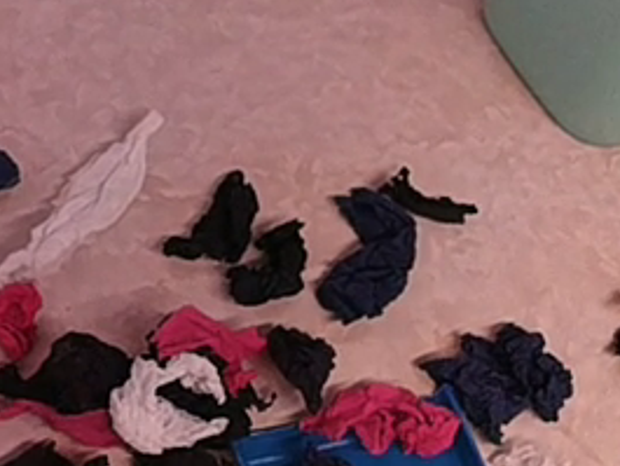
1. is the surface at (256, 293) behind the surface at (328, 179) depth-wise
nope
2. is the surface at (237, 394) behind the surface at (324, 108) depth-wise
nope
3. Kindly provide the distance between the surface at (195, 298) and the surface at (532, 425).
20.2 cm
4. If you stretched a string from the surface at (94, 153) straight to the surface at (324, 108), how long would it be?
15.9 cm
